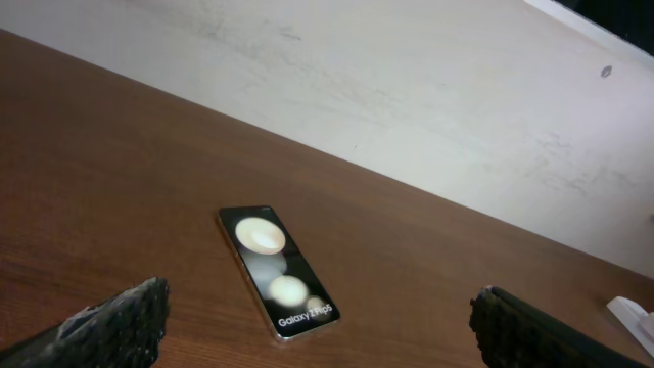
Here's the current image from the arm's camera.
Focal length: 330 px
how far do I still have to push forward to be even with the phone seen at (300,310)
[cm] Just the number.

15.2

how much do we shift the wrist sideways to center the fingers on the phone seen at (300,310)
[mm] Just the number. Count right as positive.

-24

